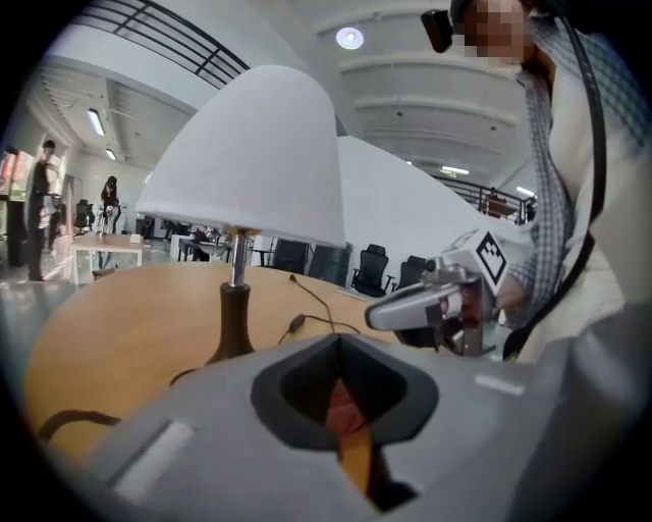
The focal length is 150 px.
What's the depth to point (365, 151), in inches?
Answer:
109.1 inches.
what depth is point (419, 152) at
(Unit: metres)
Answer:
4.848 metres.
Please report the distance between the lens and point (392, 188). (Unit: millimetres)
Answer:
2550 millimetres.
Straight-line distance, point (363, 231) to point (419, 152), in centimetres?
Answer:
513.9 centimetres.
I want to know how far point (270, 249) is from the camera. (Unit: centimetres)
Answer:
254.2 centimetres.
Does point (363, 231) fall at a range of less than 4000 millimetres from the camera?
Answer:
Yes.
